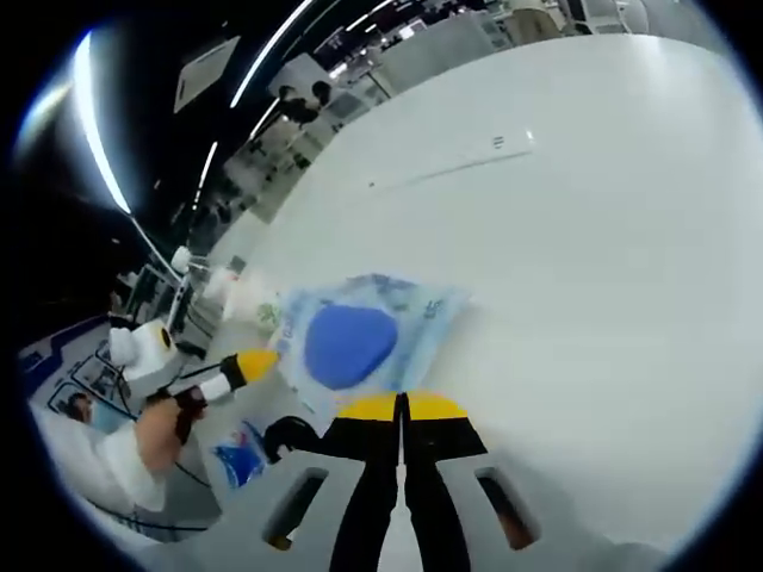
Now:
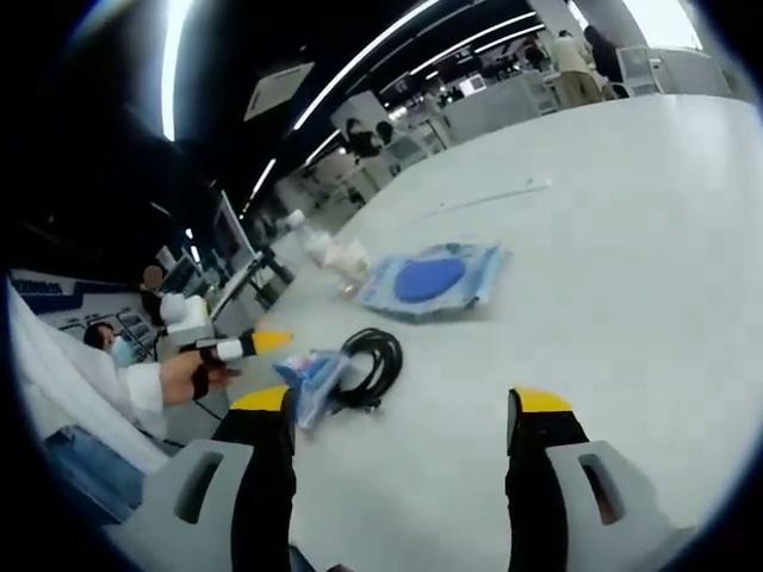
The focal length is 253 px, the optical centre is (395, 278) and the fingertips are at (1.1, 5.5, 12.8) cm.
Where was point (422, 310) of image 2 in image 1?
[340, 401]
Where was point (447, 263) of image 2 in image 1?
[372, 318]
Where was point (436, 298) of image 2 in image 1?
[357, 387]
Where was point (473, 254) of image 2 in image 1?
[409, 305]
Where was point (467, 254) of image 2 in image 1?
[401, 304]
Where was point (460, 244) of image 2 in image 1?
[391, 279]
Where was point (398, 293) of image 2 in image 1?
[309, 366]
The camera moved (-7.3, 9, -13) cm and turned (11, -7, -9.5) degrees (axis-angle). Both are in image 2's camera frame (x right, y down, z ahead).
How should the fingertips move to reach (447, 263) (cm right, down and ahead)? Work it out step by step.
Same point in image 1: (372, 318)
Lens distortion: small
With the camera's turn undone = (372, 318) rotated by (-11, 7, 9.5) degrees = (392, 367)
Parallax in y = 367 - 263 = 104 px
Pixels from centre = 367 - 278 = 89 px
Depth = (focal length * move down - pixels from centre * move ahead) / parallax = (253 * 9 - 89 * (-13)) / 104 = (2277 - (-1157)) / 104 = 3434 / 104 = 33.0 cm
Right of the camera = (x - centre x) * depth / focal length = (447 - 395) * 33.0 / 253 = 6.8 cm
Down from the camera = (y - centre y) * depth / focal length = (263 - 278) * 33.0 / 253 = -2.0 cm
From the fingertips = (right, down, depth) - fingertips = (6.8, -2.0, 33.0) - (1.1, 5.5, 12.8) = (5.7, -7.5, 20.2) cm
Between the fingers? no
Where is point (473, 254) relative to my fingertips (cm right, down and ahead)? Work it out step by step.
Same point in image 1: (409, 305)
Lens distortion: small
With the camera's turn undone = (409, 305) rotated by (-11, 7, 9.5) degrees = (432, 361)
Parallax in y = 361 - 254 = 107 px
Pixels from centre = 361 - 278 = 83 px
Depth = (focal length * move down - pixels from centre * move ahead) / parallax = (253 * 9 - 83 * (-13)) / 107 = (2277 - (-1079)) / 107 = 3356 / 107 = 31.4 cm
Right of the camera ≈ 10.0 cm
Down from the camera ≈ -3.1 cm
From the fingertips = (right, down, depth) - fingertips = (10.0, -3.1, 31.4) - (1.1, 5.5, 12.8) = (8.9, -8.6, 18.6) cm
Between the fingers? no
